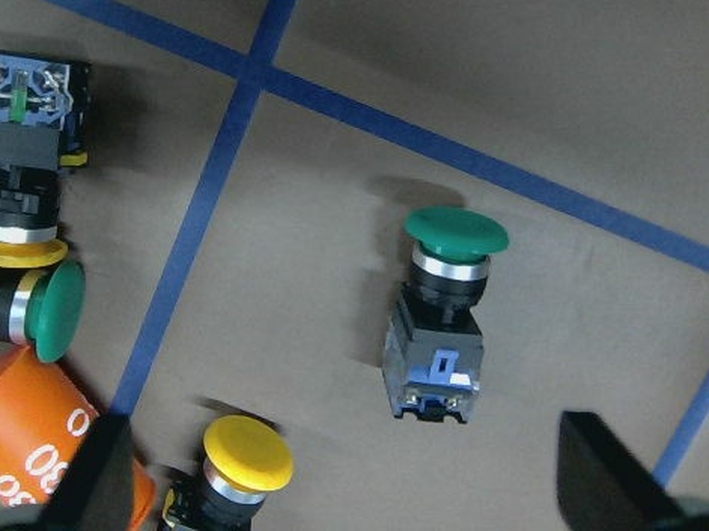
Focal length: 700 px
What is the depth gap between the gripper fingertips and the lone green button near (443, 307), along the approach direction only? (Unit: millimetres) 100
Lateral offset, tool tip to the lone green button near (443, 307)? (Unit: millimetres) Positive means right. +43
